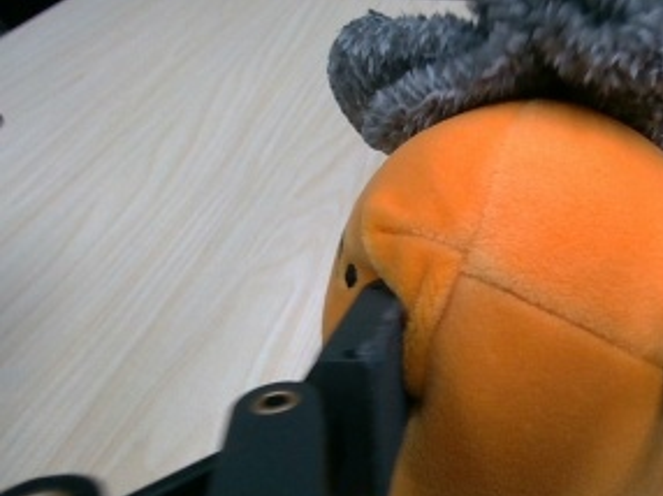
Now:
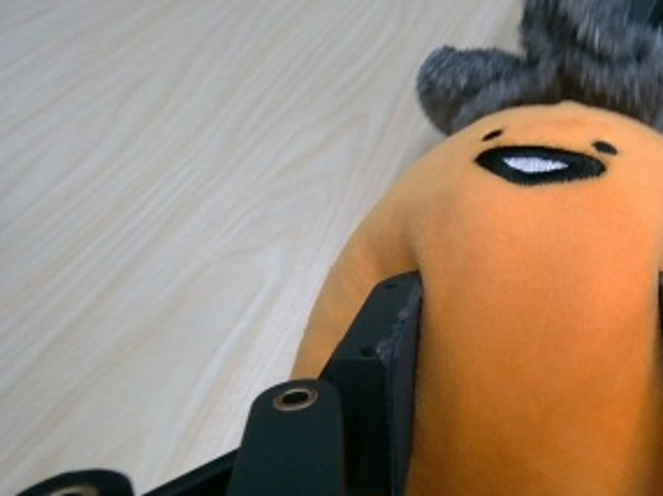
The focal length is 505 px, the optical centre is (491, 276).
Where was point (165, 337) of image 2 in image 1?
[219, 340]
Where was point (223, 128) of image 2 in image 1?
[244, 161]
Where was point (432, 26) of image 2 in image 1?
hidden
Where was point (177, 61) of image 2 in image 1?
[196, 107]
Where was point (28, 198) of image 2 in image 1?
[91, 238]
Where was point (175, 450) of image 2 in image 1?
hidden
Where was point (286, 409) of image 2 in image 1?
on the gripper
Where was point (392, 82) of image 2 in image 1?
hidden
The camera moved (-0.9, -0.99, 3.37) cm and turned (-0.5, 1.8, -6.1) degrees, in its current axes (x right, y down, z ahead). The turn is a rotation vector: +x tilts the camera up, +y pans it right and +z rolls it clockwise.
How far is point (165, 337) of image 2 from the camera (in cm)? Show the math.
Match in image 1: (219, 340)
Lens distortion: small
With the camera's turn undone = (219, 340) rotated by (0.5, -1.8, 6.1) degrees = (193, 306)
Parallax in y = 306 - 337 = -31 px
Pixels from centre = 306 - 276 = 30 px
Depth = (focal length * move down - pixels from centre * move ahead) / parallax = (505 * (-0.99) - 30 * 3.37) / (-31) = (-499.95 - 101.1) / (-31) = -601.05 / (-31) = 19.4 cm
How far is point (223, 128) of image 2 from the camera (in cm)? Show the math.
Match in image 1: (244, 161)
Lens distortion: small
With the camera's turn undone = (244, 161) rotated by (0.5, -1.8, 6.1) degrees = (238, 128)
Parallax in x = 238 - 223 = 15 px
Pixels from centre = 238 - 491 = -253 px
Depth = (focal length * move right - pixels from centre * move ahead) / parallax = (505 * (-0.9) - (-253) * 3.37) / 15 = (-454.5 - (-852.61)) / 15 = 398.11 / 15 = 26.5 cm
